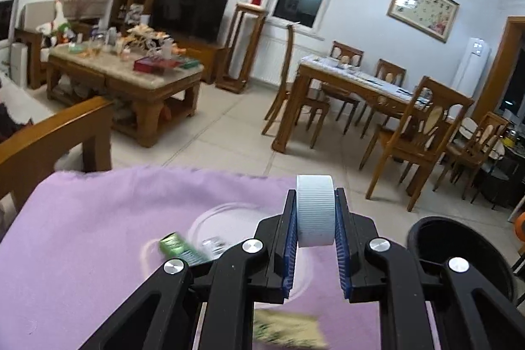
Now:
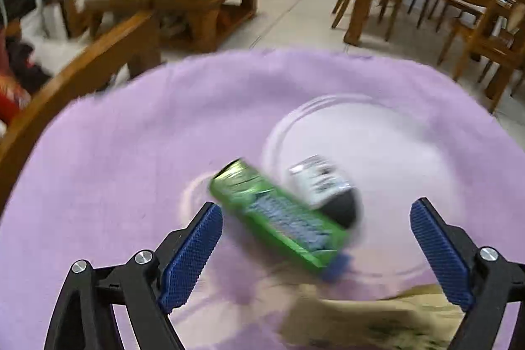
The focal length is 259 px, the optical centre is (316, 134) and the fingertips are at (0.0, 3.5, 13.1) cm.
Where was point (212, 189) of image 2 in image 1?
[160, 246]
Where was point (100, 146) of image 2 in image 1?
[91, 213]
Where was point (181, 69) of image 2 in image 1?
[141, 173]
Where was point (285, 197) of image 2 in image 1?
[197, 254]
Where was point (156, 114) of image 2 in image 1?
[126, 199]
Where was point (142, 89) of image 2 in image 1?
[116, 181]
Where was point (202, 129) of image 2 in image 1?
[154, 214]
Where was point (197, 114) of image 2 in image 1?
[151, 204]
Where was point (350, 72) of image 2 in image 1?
[247, 189]
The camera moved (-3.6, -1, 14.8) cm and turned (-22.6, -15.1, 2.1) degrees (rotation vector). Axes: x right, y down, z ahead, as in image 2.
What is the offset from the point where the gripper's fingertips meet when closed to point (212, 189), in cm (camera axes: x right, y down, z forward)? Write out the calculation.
Match in image 1: (160, 246)
Lens distortion: too large to triangulate
Estimated depth ≈ 13.6 cm
Right of the camera ≈ -5.9 cm
Down from the camera ≈ 3.1 cm
Offset = (right, down, depth) - fingertips = (-5.9, 3.1, 13.6) - (0.0, 3.5, 13.1) = (-5.9, -0.4, 0.5) cm
Between the fingers? no
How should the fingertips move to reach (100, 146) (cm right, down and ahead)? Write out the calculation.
Match in image 1: (91, 213)
Lens distortion: too large to triangulate
Estimated depth ≈ 16.0 cm
Right of the camera ≈ -18.2 cm
Down from the camera ≈ 1.0 cm
Offset = (right, down, depth) - fingertips = (-18.2, 1.0, 16.0) - (0.0, 3.5, 13.1) = (-18.2, -2.5, 2.9) cm
Between the fingers? no
